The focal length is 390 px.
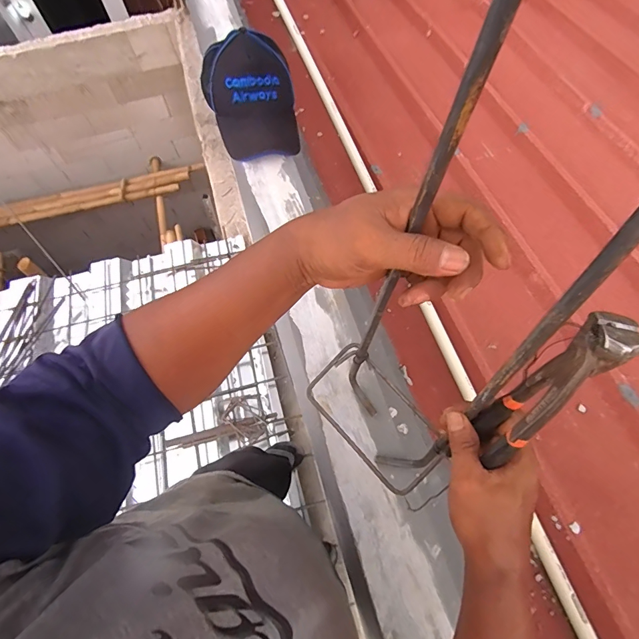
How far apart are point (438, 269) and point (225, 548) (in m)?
0.241

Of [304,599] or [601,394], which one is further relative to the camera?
[601,394]

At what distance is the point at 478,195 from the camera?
3.756 ft

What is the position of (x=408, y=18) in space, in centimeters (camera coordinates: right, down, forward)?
(36.5, -123.3, 161.4)

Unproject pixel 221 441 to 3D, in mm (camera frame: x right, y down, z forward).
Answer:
(-369, 456, 1452)

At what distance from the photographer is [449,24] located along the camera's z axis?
61.43 inches

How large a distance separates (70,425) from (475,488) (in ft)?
0.929

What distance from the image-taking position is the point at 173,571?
226 millimetres

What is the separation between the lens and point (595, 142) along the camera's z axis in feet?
4.072

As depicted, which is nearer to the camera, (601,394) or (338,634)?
(338,634)

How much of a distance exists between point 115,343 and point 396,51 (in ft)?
5.902

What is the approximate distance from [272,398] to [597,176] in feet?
4.235

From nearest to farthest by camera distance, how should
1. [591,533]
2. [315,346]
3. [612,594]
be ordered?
[315,346] → [612,594] → [591,533]

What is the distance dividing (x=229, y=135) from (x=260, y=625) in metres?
0.732

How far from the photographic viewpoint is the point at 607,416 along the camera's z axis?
80.8cm

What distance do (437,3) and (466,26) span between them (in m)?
0.176

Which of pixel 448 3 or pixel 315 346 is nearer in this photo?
pixel 315 346

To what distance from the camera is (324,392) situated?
1.695ft

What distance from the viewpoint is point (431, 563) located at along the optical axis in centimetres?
43.9

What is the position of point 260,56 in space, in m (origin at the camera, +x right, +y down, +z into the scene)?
(-0.105, -0.463, 0.689)

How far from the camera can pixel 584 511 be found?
0.743 metres

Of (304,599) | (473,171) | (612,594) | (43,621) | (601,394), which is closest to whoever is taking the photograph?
(43,621)

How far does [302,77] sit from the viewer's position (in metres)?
1.425
